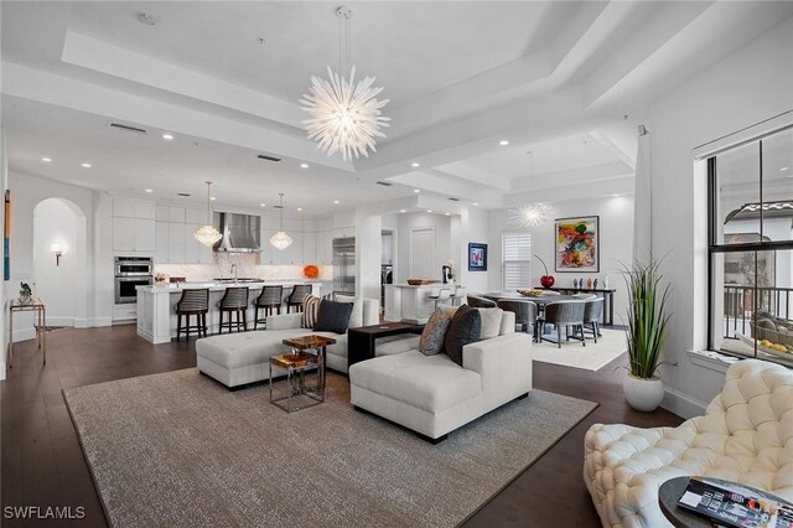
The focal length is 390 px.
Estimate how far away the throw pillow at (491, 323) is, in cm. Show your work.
Opposite edges: (491, 308), (491, 338)
Real size ≈ 28.5 cm
Size in pixels = 338 − 308 = 30 px
Distance from the camera = focal length × real size ÷ size in pixels = 390 × 28.5 ÷ 30 = 370.5 cm
